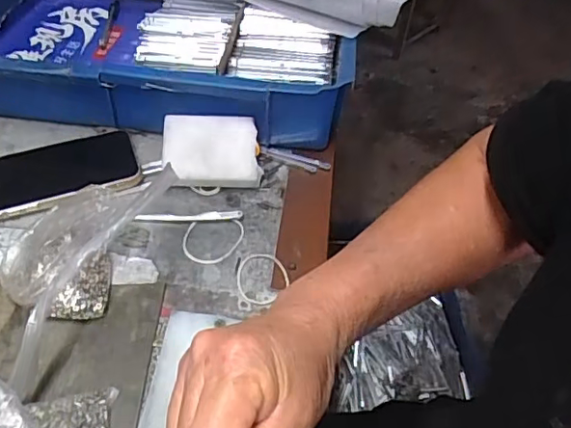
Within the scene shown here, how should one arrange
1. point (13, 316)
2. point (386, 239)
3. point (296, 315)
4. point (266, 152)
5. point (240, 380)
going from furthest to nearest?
1. point (266, 152)
2. point (13, 316)
3. point (386, 239)
4. point (296, 315)
5. point (240, 380)

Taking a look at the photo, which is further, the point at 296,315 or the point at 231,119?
the point at 231,119

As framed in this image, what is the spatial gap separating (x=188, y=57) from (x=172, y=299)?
0.265 m

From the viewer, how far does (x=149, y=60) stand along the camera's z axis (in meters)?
0.543

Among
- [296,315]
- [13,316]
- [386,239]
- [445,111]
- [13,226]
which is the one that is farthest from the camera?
[445,111]

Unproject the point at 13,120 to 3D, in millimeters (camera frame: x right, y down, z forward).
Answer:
(-266, -91, 519)

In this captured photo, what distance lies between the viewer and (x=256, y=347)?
25.0 centimetres

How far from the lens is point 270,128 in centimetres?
50.8

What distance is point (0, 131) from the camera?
51.2 centimetres

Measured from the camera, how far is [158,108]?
0.491m

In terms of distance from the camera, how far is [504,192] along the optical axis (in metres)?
0.314

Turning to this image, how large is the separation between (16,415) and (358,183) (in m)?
1.131

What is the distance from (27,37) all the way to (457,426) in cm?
58.8

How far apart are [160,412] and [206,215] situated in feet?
0.529

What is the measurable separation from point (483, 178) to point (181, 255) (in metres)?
0.222

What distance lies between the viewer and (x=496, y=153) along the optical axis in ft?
1.058

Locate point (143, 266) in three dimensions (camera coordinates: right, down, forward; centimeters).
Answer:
(-10.8, 3.9, 42.1)

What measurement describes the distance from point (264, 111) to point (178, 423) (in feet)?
0.936

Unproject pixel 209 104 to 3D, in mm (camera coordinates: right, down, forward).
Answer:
(-66, -96, 473)

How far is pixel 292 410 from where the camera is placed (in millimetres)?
256

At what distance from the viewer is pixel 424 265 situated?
33.4cm

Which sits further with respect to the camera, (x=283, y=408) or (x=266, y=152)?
(x=266, y=152)
